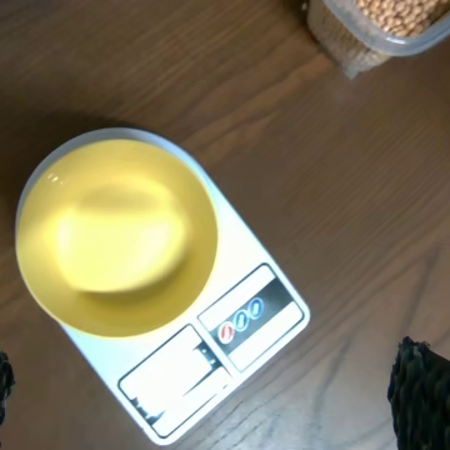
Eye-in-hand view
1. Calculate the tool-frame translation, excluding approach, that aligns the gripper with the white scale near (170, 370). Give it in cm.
Left: 2.5 cm, down: 15.3 cm
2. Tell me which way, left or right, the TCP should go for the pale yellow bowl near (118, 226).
Left
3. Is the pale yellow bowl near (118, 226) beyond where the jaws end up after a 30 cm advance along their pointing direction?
Nope
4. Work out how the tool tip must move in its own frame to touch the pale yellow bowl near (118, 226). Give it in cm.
Left: 6.1 cm, down: 5.4 cm, forward: 18.4 cm
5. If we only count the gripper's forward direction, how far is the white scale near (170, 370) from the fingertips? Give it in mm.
About 148 mm
